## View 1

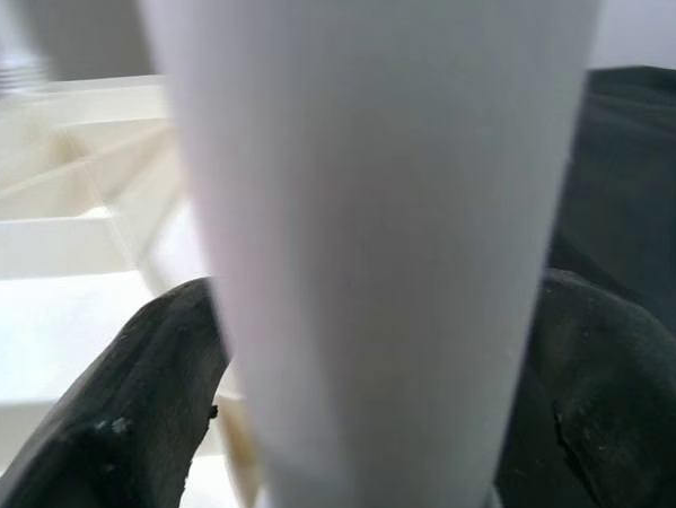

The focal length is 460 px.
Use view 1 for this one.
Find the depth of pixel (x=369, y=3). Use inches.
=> 1.3 inches
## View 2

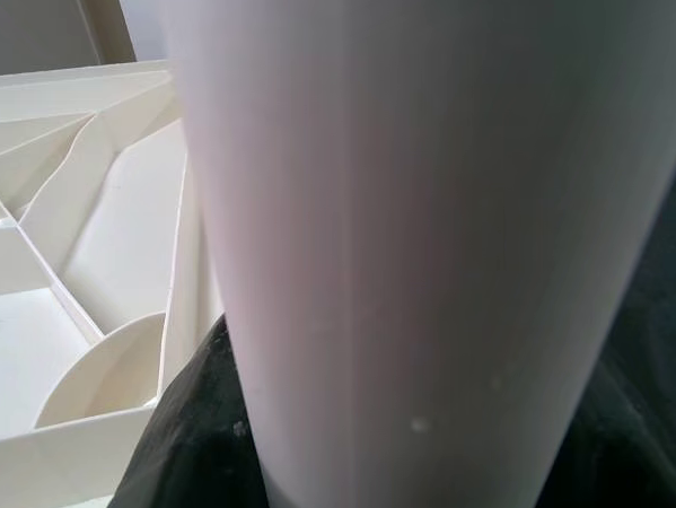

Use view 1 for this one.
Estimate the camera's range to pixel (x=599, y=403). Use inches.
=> 2.6 inches
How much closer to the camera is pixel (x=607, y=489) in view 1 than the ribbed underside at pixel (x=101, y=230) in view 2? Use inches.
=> 6.7 inches
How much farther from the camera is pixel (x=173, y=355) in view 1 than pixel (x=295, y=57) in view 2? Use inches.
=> 0.9 inches
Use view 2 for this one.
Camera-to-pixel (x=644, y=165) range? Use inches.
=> 2.5 inches
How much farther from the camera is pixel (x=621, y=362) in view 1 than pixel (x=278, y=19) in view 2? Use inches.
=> 0.8 inches
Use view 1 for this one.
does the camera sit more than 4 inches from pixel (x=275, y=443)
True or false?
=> false
